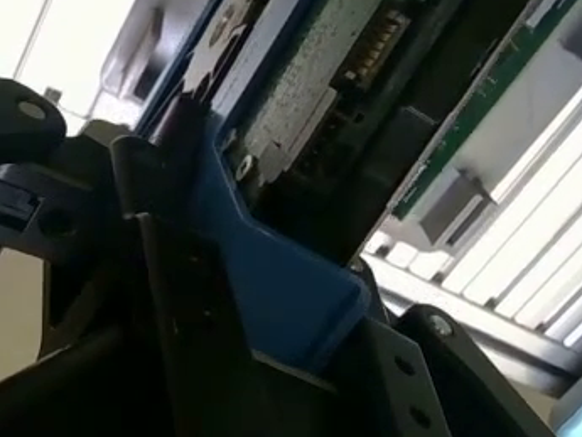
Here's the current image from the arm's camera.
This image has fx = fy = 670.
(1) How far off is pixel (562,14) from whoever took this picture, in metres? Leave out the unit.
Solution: 0.290
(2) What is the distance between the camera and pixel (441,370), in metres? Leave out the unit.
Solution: 0.119
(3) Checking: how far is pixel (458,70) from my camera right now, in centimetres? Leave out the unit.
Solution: 11.4
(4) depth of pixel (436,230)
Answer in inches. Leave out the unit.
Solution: 14.0
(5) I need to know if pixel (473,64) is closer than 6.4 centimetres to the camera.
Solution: No.
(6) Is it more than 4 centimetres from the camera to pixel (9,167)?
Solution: Yes.
